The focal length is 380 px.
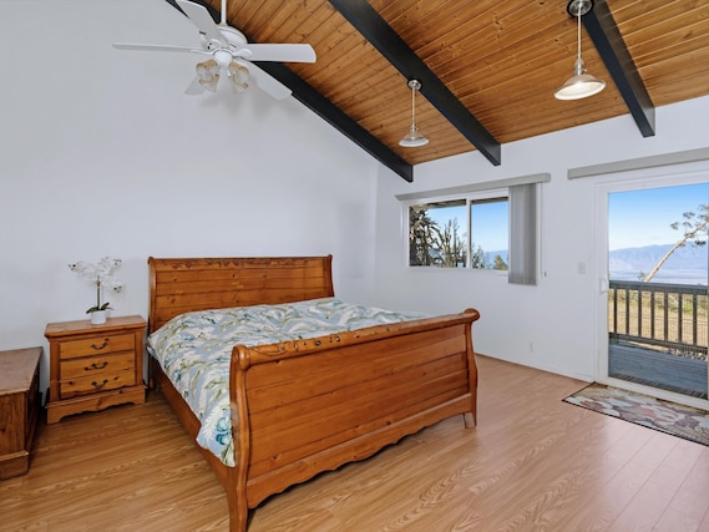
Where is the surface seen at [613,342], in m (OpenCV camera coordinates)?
(2.62, 0.77, 3.92)

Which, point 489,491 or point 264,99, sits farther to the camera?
point 264,99

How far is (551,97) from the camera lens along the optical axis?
12.1ft

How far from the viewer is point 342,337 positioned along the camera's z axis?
6.87ft

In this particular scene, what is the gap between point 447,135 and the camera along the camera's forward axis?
15.5ft

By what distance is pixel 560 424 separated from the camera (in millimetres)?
2962

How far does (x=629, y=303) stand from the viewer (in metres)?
3.88

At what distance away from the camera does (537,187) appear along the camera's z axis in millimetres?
4282

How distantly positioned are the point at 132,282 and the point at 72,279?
47cm

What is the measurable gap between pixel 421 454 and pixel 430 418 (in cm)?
24

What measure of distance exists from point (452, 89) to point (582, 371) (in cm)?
323

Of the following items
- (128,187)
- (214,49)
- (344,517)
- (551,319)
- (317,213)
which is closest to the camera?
(344,517)

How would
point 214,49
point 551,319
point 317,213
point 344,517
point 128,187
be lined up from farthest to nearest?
point 317,213 → point 551,319 → point 128,187 → point 214,49 → point 344,517

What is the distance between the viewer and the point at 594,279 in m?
3.90

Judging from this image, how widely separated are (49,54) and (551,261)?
5192 millimetres

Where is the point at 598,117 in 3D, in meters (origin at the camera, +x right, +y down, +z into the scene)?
(2.37, -1.44, 3.77)

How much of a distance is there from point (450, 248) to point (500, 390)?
2167 millimetres

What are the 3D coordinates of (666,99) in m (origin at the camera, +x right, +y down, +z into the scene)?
(2.70, -1.45, 3.38)

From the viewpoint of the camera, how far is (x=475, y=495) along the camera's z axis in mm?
2095

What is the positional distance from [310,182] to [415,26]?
2187mm

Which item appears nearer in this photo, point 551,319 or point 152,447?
point 152,447

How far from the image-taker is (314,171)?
16.3 feet

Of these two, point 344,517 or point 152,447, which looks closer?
point 344,517
